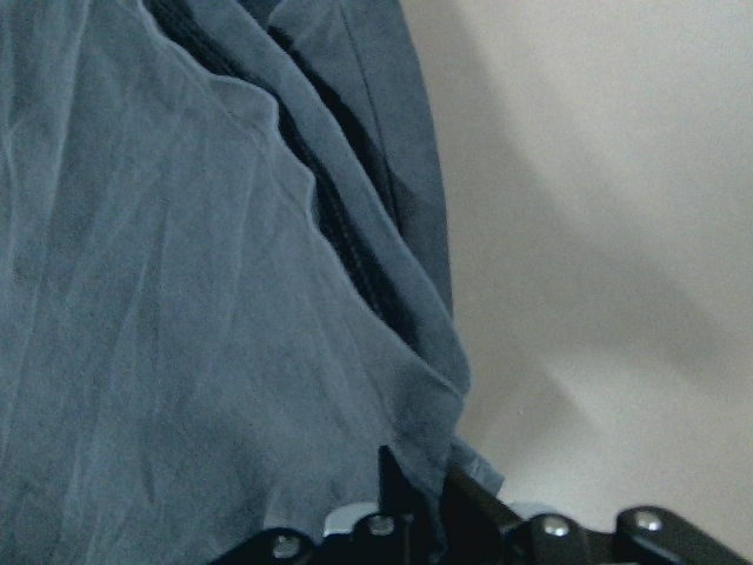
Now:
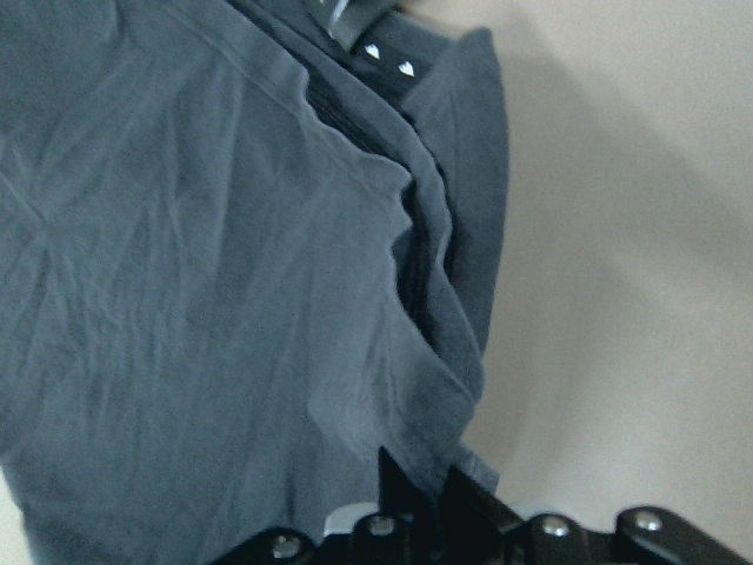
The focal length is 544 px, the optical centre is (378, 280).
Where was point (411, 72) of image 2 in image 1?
out of view
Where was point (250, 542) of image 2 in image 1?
on the gripper
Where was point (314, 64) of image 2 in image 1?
out of view
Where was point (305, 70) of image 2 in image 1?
out of view
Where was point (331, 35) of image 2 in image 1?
out of view
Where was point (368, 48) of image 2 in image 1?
out of view
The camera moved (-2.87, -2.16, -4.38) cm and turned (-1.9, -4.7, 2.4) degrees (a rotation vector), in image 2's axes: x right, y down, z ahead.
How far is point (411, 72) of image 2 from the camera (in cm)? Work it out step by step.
Same point in image 1: out of view, so can't triangulate
Depth by eye ≈ 23.3 cm
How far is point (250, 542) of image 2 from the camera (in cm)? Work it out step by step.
Same point in image 1: it moves with the camera, so can't triangulate
Depth by eye ≈ 10.1 cm
